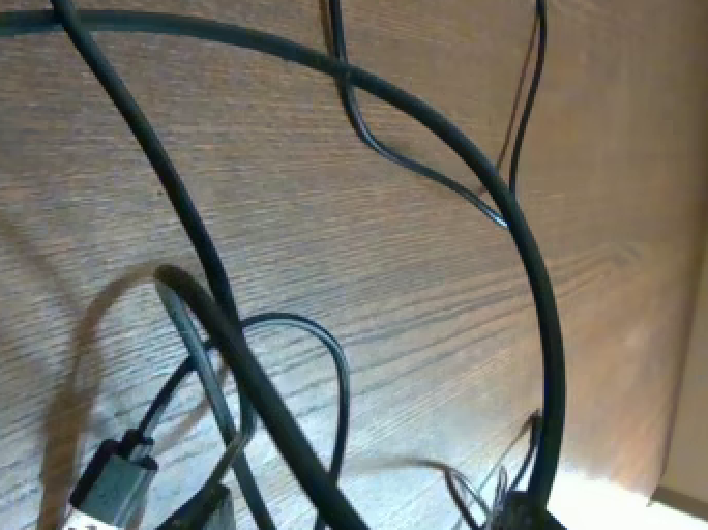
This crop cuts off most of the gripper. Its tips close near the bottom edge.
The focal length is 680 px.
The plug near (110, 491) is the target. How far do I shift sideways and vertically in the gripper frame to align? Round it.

7 centimetres to the left, 5 centimetres down

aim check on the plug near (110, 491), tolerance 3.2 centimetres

no

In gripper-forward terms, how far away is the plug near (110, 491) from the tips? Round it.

5 centimetres

